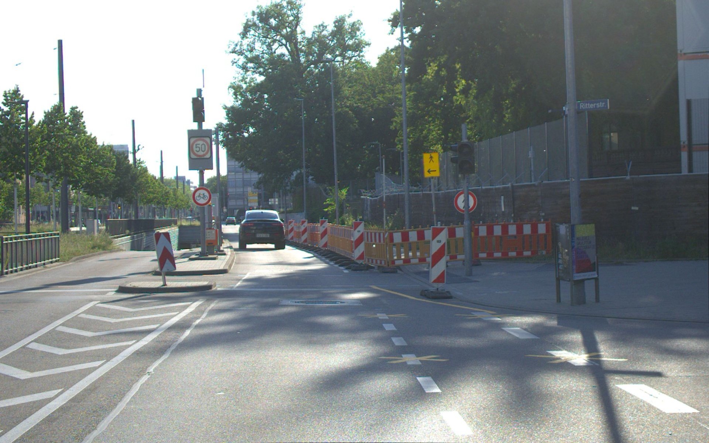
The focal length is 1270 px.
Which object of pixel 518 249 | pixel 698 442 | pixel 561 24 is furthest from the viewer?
pixel 561 24

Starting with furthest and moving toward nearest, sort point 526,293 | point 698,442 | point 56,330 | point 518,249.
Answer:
point 518,249
point 526,293
point 56,330
point 698,442

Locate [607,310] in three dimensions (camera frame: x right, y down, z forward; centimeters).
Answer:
(386, 141, 1912)

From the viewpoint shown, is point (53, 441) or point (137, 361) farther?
point (137, 361)

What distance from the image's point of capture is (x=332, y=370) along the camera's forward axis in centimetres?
1231

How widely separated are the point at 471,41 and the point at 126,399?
43.2 m

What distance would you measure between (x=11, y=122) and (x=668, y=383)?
3538 cm

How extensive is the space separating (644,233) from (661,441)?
24.5 m

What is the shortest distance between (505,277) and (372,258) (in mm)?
5859

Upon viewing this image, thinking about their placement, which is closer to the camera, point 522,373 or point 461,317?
point 522,373

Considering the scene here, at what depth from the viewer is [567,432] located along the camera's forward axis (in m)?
8.69

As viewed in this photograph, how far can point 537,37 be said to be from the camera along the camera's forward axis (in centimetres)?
5391

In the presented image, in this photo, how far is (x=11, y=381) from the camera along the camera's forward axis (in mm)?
11595

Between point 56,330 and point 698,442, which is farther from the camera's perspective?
point 56,330

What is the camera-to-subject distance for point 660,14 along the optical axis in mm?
51677

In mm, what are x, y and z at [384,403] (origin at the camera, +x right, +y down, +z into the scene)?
(259, 1472, 10047)

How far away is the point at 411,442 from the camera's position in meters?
8.32

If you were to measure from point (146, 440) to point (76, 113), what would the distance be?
4630 cm

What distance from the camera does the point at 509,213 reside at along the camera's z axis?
37257 mm

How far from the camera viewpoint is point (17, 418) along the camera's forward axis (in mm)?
9402

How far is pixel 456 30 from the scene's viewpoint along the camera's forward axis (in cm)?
5213

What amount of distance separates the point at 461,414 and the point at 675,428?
1603 millimetres

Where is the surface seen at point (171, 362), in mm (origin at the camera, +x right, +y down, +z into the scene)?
(-1861, 1486, 13004)
